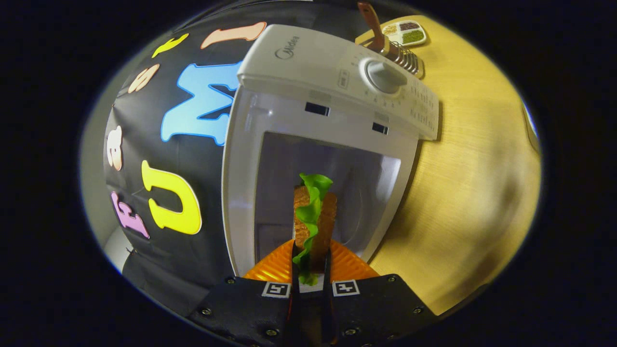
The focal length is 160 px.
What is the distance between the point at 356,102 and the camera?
108mm

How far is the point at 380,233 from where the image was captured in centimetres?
21.5

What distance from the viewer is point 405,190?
0.705ft

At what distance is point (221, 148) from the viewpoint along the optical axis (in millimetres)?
403

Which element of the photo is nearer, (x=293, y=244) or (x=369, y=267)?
(x=369, y=267)

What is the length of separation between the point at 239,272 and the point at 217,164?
0.367 meters

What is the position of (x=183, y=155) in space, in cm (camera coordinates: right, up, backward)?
(-40.6, 7.6, -36.9)

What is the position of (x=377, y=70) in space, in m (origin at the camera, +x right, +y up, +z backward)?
(0.057, 0.099, -0.088)

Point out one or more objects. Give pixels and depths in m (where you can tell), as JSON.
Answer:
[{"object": "sandwich", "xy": [313, 212], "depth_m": 0.119}, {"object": "brush", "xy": [393, 45]}]

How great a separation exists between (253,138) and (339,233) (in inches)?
10.25

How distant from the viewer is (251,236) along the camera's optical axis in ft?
0.476

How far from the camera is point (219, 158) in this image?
16.02 inches

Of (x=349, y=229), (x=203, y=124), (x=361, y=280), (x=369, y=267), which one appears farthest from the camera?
(x=203, y=124)

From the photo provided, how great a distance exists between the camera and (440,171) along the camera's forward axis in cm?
15.4

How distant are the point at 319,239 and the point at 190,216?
20.72 inches

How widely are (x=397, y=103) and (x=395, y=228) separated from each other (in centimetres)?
21.8

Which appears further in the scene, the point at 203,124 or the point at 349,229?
the point at 203,124

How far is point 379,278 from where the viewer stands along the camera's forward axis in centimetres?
6.3
